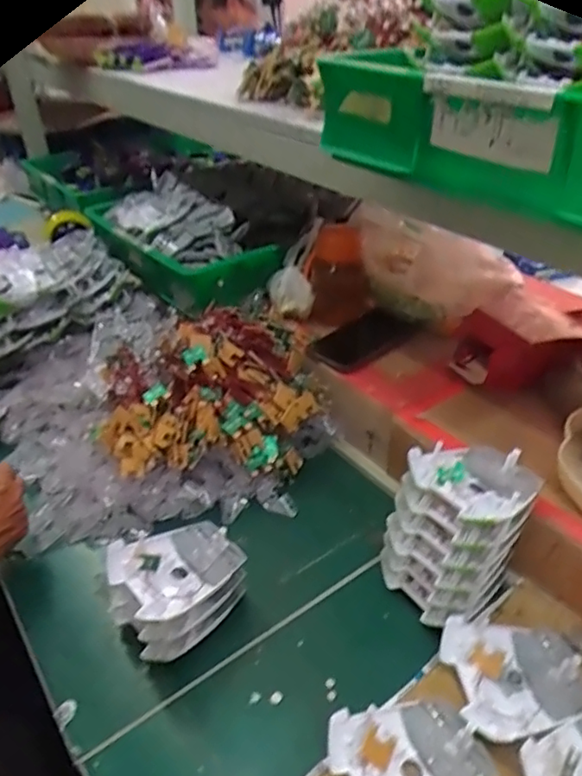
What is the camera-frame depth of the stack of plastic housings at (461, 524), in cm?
55.6
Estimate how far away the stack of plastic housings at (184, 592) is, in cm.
56.4
